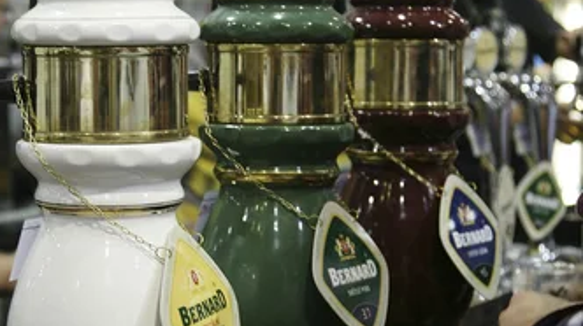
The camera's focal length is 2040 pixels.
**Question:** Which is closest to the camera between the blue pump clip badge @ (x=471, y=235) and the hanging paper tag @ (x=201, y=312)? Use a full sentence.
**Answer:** Comparing the blue pump clip badge @ (x=471, y=235) with the hanging paper tag @ (x=201, y=312), the nearer to the camera is the hanging paper tag.

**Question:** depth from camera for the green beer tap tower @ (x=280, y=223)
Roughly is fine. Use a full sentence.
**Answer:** In camera coordinates, the green beer tap tower @ (x=280, y=223) has a depth of 172cm.

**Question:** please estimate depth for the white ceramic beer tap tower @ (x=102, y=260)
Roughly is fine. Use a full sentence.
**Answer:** The distance from the camera to the white ceramic beer tap tower @ (x=102, y=260) is 152cm.

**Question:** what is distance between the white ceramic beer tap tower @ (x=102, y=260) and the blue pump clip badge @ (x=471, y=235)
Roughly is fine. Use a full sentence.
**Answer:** A string stretched from the white ceramic beer tap tower @ (x=102, y=260) to the blue pump clip badge @ (x=471, y=235) would measure 49cm.

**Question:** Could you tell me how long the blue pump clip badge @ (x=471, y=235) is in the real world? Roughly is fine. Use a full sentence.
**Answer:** Taking its longest dimension, the blue pump clip badge @ (x=471, y=235) measures about 12cm.

